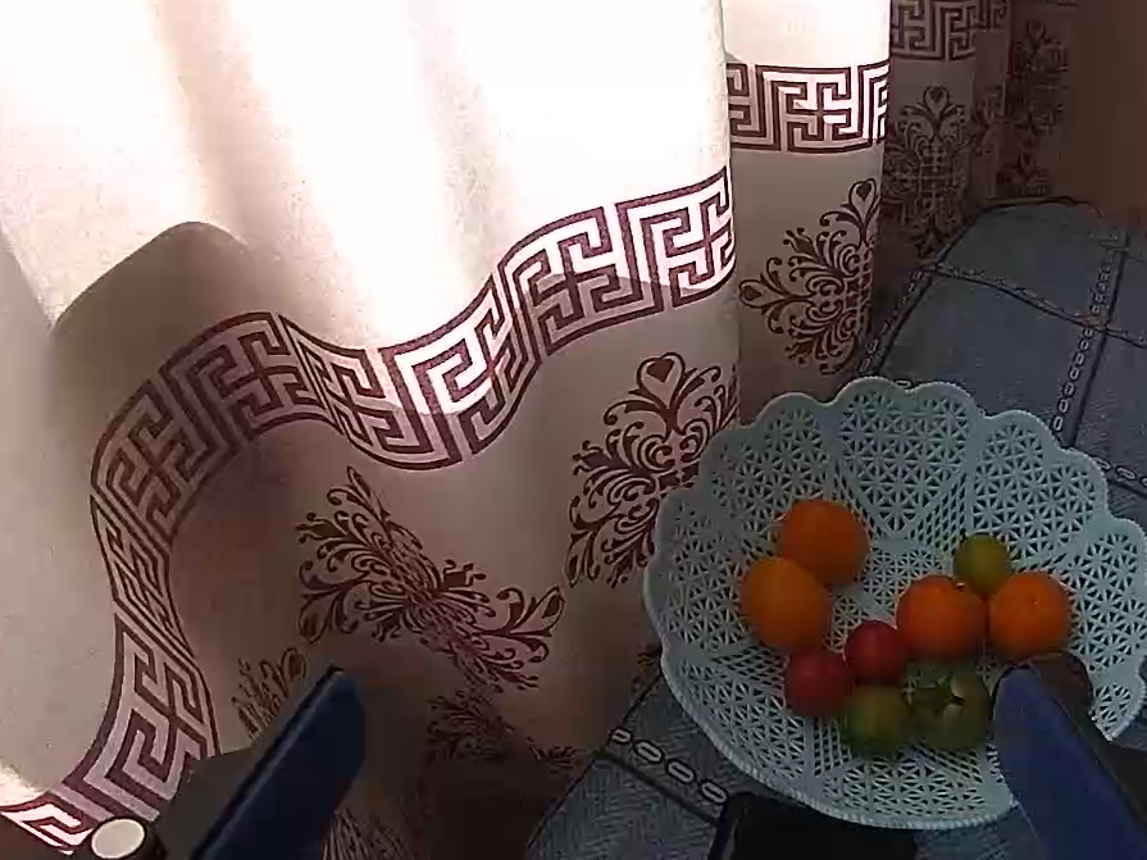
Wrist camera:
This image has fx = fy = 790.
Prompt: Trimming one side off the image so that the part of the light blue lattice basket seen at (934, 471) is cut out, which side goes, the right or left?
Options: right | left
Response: right

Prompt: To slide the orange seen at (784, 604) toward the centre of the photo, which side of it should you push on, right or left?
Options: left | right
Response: right

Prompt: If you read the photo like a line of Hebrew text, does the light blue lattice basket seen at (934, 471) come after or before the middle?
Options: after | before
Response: before

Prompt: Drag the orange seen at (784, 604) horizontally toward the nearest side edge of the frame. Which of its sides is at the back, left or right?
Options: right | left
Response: left

